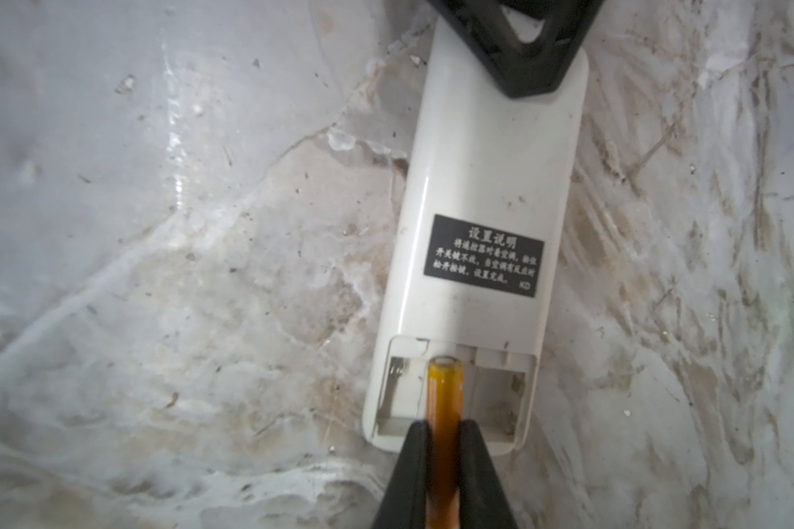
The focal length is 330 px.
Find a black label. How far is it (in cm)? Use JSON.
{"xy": [481, 256], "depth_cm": 9.8}
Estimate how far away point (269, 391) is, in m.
0.10
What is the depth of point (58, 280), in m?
0.09
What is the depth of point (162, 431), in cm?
9.3
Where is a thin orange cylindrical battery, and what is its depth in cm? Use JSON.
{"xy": [445, 369], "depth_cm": 9.0}
